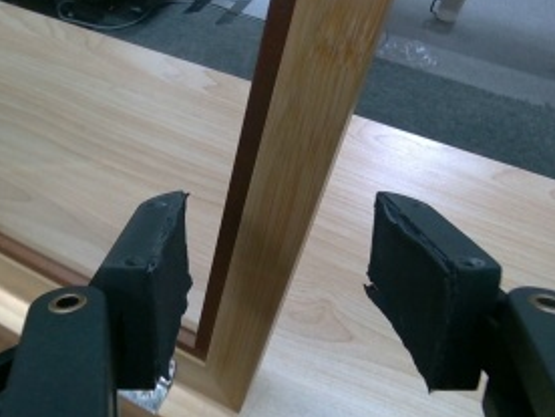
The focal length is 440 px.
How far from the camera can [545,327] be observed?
0.07m

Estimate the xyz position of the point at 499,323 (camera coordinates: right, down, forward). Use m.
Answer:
(0.036, 0.019, 0.074)

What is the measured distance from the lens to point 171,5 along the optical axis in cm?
161.2

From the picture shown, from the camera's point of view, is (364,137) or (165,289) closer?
(165,289)

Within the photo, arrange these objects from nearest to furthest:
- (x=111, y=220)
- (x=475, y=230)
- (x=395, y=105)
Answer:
(x=111, y=220) → (x=475, y=230) → (x=395, y=105)

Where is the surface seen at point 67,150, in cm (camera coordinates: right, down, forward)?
(-15.9, -4.4, 31.7)

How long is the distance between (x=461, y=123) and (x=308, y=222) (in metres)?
1.42

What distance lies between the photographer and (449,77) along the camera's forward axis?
1.52 m

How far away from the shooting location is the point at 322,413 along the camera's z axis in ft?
0.77

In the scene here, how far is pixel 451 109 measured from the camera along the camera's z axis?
4.668ft

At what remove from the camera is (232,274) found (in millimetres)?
132

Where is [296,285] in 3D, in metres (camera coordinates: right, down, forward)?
(0.011, 0.047, 0.275)

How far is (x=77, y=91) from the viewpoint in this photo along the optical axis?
356 mm

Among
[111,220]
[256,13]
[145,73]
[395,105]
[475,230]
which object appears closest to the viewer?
[111,220]

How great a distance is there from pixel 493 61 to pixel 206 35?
3.380 feet

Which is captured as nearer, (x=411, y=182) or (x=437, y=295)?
(x=437, y=295)

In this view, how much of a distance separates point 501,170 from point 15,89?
1.316ft

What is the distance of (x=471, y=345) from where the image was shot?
7.8 cm

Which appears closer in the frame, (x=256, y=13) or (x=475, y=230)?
(x=475, y=230)

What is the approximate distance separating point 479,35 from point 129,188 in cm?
176.2

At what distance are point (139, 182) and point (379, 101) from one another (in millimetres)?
1221

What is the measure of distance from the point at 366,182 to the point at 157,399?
22.2 centimetres

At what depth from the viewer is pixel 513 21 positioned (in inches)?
70.39
